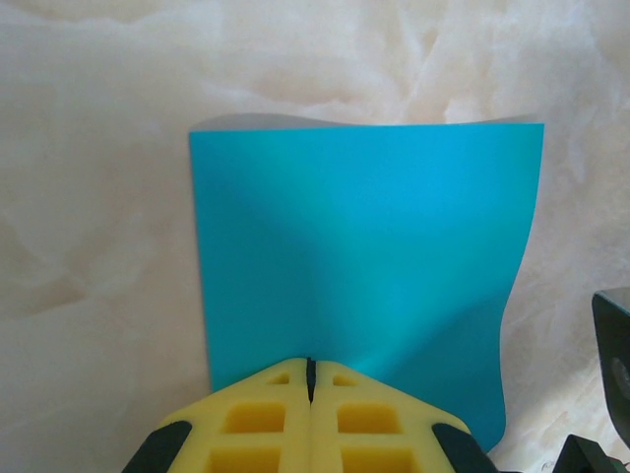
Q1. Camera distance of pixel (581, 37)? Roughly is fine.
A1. 11 cm.

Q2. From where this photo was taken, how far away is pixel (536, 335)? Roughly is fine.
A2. 15 cm.

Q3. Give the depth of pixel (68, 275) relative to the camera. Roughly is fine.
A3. 6 cm.

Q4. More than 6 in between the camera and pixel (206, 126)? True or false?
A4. False.

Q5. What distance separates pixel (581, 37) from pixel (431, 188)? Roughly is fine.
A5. 7 cm.

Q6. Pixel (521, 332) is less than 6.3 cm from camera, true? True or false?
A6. False.

